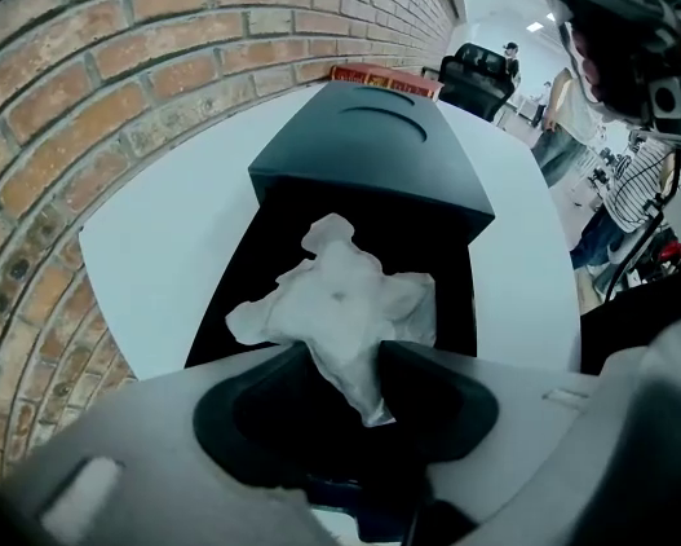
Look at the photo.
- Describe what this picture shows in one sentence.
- A gripper holds a crumpled white piece of soft, tissue-like material by a dark box on a white table beside a brick wall, with people in the background.
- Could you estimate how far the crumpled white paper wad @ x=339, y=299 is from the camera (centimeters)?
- about 10.0 cm
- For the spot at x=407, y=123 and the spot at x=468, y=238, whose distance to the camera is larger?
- the spot at x=407, y=123
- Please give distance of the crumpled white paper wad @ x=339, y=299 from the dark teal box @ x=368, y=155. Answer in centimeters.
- about 9.3 cm
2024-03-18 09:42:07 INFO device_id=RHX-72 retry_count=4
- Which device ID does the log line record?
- RHX-72
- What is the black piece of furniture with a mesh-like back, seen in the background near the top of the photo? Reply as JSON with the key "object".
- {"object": "chair"}
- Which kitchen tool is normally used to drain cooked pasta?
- A colander
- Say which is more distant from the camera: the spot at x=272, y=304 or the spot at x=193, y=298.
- the spot at x=193, y=298
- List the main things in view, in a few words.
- Gripper, crumpled white material, dark box, white table, brick wall, chair, people
